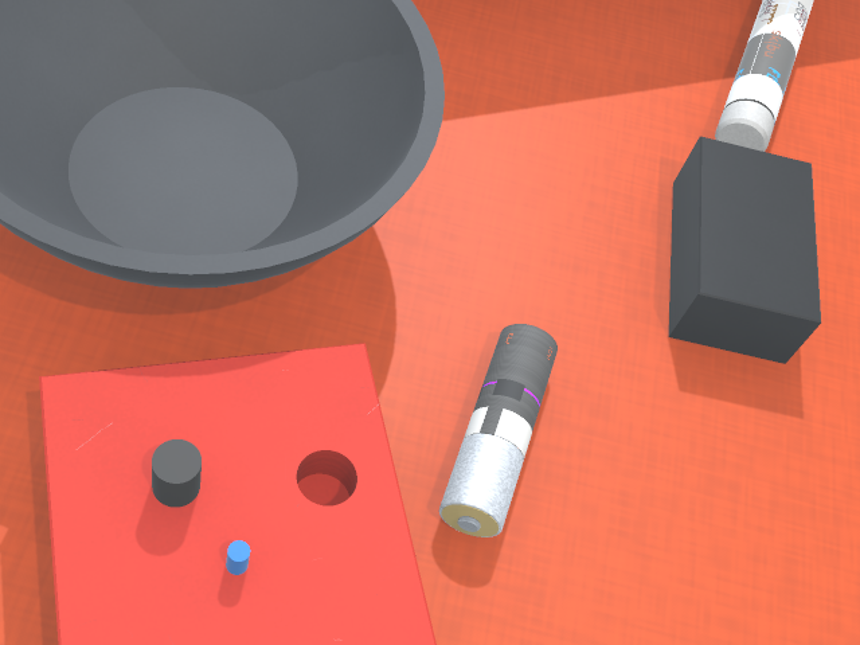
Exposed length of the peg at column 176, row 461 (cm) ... 1 cm
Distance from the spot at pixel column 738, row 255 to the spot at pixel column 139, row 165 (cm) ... 15 cm
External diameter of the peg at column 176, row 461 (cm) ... 1 cm
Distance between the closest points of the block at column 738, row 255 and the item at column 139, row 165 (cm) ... 7 cm
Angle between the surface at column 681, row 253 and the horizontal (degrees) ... 90°
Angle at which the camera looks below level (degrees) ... 56°
